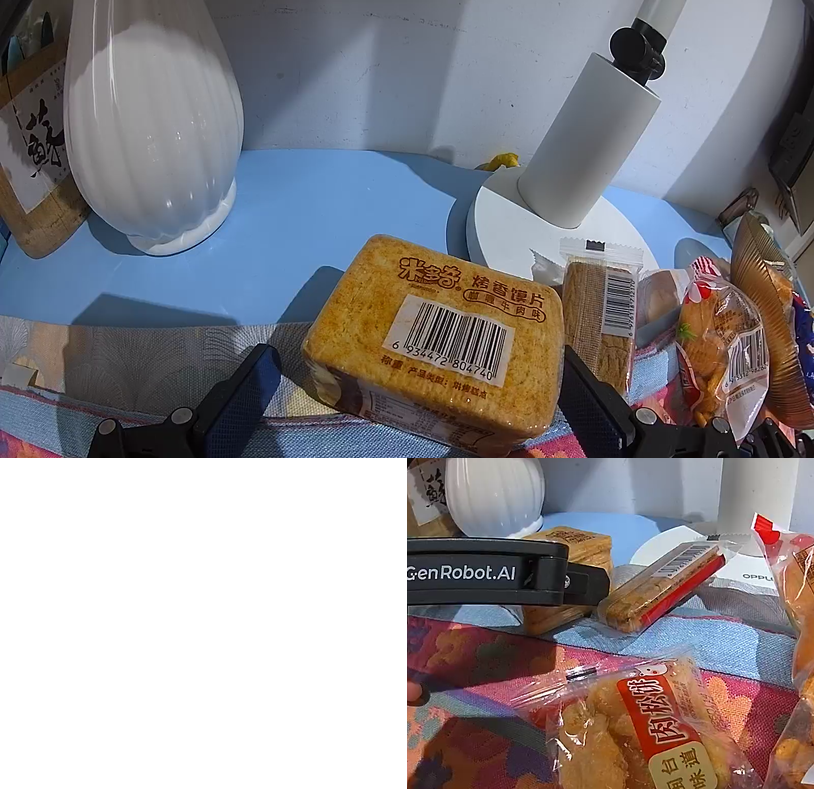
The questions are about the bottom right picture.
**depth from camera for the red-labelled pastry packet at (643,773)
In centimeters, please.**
around 7.8 centimetres

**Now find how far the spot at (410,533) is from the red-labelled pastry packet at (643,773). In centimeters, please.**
around 39.2 centimetres

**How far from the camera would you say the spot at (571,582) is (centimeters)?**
around 13.9 centimetres

